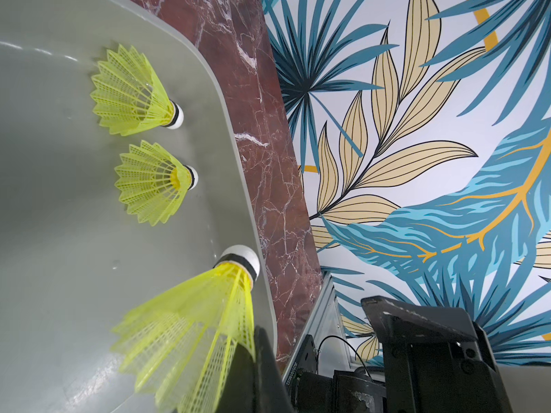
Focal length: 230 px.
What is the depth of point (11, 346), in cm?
14.1
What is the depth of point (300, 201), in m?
0.56
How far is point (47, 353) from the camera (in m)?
0.15
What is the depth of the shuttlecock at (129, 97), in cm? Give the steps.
Real size ≈ 6.0 cm
Endpoints: (100, 117), (158, 78)
Size in the image = √((158 − 100)² + (117 − 78)²) = 70 px
Depth = focal length × real size / size in the image = 230 × 6.0 / 70 = 19.7 cm
